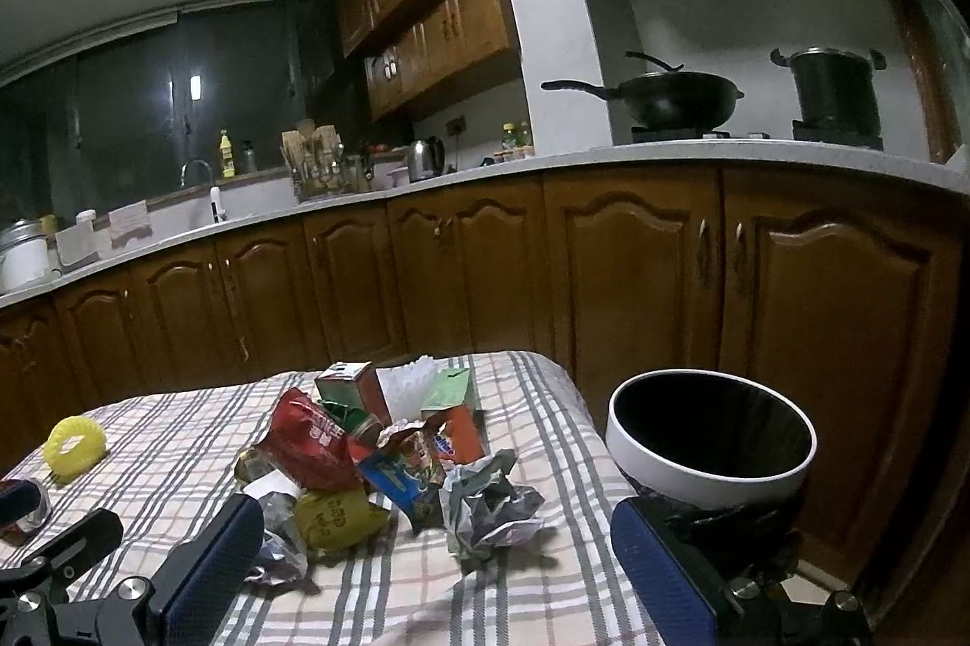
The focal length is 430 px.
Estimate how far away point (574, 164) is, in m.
0.800
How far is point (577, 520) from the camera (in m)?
0.270
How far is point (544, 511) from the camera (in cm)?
28.7
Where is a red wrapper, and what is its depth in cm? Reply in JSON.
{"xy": [307, 445], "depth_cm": 27.0}
